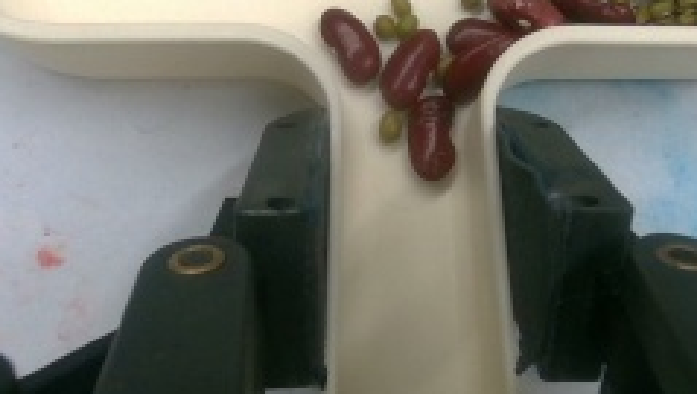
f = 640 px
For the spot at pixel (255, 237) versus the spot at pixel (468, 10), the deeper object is the spot at pixel (468, 10).
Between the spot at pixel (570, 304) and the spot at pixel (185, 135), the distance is 8 centimeters.
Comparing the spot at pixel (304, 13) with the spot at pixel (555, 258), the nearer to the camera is the spot at pixel (555, 258).
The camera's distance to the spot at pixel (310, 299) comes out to 7 centimeters.
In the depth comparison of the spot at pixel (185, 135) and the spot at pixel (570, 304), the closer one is the spot at pixel (570, 304).
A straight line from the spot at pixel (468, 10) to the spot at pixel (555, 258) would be 7 centimeters long.
